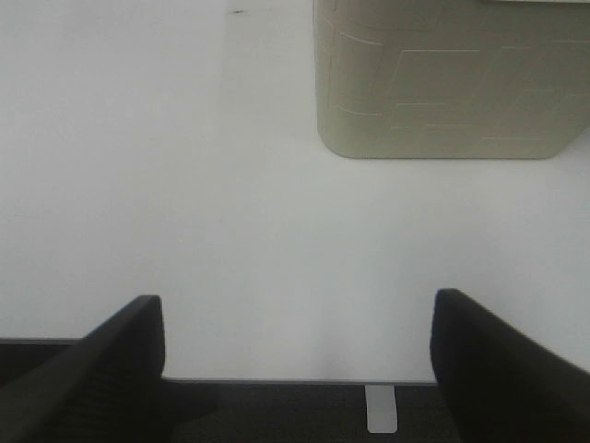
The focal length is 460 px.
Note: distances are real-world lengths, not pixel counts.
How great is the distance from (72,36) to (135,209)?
19.3 cm

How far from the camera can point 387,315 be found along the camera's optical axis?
325 millimetres

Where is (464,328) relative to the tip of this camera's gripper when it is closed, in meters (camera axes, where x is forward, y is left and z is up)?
(-0.019, -0.037, 0.005)

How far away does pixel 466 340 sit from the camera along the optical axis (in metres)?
0.101

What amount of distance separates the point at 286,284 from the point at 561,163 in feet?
0.842

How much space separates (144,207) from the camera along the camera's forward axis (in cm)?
35.2

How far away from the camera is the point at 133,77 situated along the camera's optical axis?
1.344ft

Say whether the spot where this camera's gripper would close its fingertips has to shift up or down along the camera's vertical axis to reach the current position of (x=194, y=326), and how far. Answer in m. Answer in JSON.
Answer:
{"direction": "down", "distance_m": 0.050}

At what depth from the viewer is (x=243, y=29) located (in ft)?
1.464

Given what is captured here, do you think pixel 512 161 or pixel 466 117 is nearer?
pixel 466 117

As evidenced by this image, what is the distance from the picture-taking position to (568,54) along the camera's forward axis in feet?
0.858

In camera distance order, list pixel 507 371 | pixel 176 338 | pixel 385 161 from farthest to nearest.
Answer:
1. pixel 385 161
2. pixel 176 338
3. pixel 507 371

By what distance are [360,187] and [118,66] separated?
0.790ft

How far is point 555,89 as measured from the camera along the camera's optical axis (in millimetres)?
292

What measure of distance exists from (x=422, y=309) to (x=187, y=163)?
212 mm

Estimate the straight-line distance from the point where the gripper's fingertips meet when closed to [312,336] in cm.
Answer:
20.3

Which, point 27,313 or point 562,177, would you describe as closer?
point 27,313

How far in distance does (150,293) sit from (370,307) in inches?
6.04

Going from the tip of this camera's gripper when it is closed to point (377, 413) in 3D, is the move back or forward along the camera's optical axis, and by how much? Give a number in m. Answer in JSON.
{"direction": "forward", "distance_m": 0.175}

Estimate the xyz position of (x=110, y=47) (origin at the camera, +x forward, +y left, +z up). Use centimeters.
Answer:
(42.4, 16.8, 14.4)

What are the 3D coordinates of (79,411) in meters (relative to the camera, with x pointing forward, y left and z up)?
(0.076, 0.035, -0.033)

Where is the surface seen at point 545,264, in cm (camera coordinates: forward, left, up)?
(34.9, -18.7, -4.4)

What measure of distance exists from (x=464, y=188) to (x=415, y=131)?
2.91 inches

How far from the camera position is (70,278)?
323mm

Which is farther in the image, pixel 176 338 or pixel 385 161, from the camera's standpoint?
pixel 385 161

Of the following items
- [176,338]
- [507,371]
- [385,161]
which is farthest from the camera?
[385,161]

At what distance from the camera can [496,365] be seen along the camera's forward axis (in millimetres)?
89
